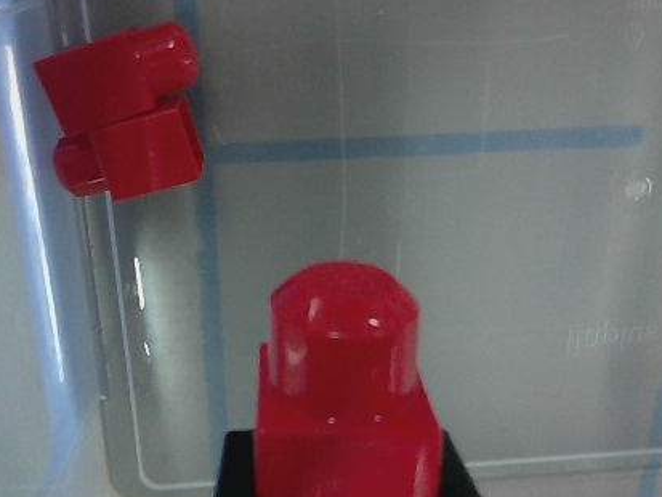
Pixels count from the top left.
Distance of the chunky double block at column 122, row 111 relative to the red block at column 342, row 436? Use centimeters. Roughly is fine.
21
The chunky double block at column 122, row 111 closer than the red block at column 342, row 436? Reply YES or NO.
NO.
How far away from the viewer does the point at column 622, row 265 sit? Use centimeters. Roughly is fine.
40
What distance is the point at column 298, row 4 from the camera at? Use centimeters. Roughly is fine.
32
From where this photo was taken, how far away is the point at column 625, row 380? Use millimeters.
423
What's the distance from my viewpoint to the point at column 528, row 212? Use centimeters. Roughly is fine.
38
